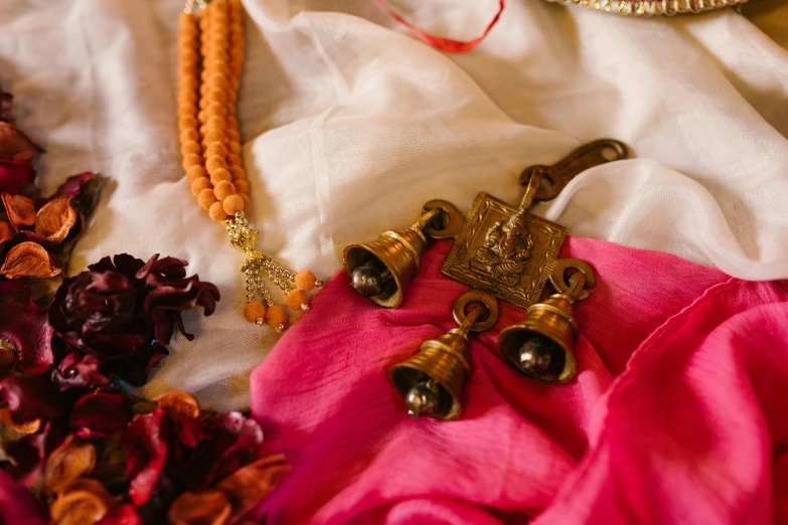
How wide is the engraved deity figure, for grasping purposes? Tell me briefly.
My estimate is 28 millimetres.

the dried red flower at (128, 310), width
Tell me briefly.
Probably around 82 millimetres.

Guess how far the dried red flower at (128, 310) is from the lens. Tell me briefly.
400 millimetres, roughly.

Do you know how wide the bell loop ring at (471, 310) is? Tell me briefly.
Best guess: 25 millimetres.

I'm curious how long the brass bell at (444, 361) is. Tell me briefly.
72 millimetres or so.

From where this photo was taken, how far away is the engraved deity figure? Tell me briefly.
It's roughly 458 millimetres from the lens.

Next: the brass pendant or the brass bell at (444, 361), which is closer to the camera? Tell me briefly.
the brass bell

